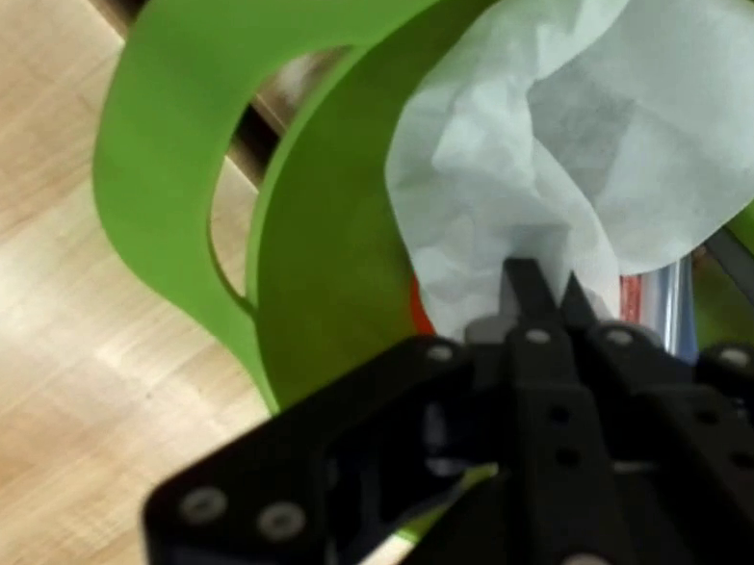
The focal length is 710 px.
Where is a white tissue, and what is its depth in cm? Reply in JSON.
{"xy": [630, 97], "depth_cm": 17.6}
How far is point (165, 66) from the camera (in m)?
0.167
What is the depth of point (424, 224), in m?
0.176
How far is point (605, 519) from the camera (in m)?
0.076
